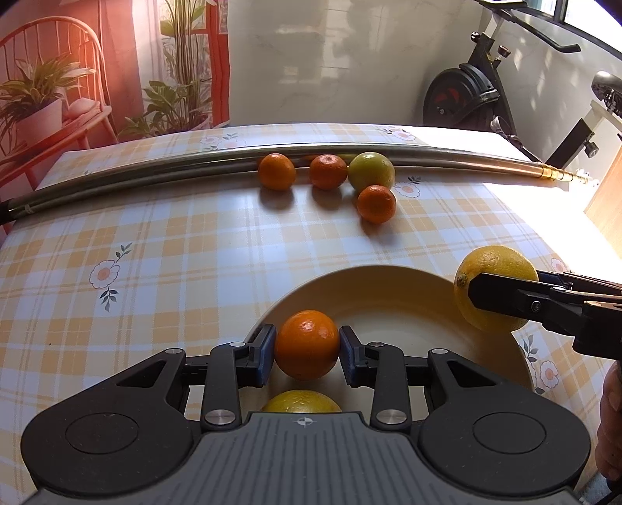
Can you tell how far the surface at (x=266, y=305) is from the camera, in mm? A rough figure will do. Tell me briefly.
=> Roughly 205 millimeters.
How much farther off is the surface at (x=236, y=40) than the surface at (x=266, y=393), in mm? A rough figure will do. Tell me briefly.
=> Around 787 millimeters deeper.
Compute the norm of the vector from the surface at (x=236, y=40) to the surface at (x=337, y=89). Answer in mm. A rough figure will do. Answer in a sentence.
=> They're about 548 millimeters apart.
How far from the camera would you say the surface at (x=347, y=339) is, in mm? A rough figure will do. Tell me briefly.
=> 124 millimeters from the camera.
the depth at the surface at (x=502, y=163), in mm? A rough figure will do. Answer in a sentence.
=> The camera is 365 millimeters from the surface at (x=502, y=163).
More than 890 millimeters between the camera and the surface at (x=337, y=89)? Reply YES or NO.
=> YES
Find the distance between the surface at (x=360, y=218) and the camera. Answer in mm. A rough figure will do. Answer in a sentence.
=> It's 274 millimeters away.
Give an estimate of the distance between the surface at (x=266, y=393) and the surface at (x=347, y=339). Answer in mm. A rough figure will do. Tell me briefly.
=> Roughly 66 millimeters in a straight line.
